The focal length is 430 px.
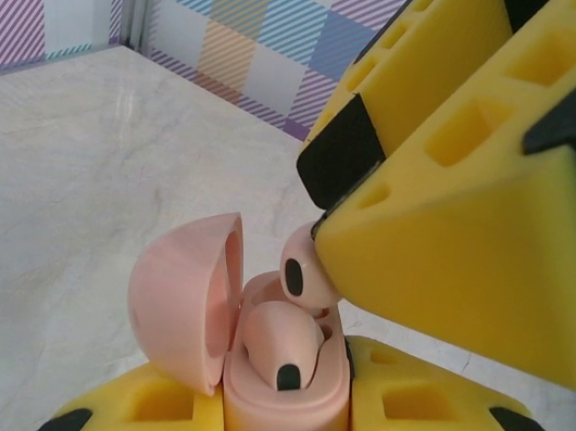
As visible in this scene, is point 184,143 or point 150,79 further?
point 150,79

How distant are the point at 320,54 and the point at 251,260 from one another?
0.36 m

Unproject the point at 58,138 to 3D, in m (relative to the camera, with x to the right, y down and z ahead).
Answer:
(-0.239, -0.080, 0.438)

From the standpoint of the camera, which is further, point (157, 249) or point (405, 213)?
point (157, 249)

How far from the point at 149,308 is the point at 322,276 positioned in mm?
29

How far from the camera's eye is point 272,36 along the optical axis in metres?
0.63

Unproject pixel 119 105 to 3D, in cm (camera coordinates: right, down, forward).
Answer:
(-20.9, -13.6, 52.0)

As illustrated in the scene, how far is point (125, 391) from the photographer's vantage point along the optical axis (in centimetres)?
7.0

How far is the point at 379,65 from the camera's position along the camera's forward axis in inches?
3.58

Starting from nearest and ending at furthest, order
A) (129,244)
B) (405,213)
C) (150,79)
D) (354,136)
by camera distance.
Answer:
(405,213) → (354,136) → (129,244) → (150,79)

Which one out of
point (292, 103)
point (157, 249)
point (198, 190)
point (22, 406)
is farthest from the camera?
point (292, 103)

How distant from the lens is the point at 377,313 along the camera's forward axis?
6.8 centimetres

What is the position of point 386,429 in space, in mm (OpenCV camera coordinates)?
(14, 30, 61)

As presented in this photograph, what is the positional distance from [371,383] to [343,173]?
1.82 inches

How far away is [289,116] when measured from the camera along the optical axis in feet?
2.25

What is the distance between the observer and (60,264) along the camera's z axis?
1.084 ft

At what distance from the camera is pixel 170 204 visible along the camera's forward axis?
16.65 inches

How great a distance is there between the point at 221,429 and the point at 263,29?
0.65 m

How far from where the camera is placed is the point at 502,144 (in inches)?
1.75

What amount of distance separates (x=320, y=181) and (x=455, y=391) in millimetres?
51

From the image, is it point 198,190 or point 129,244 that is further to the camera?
point 198,190

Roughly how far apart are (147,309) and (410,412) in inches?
1.84

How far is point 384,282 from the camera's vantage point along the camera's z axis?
0.06m
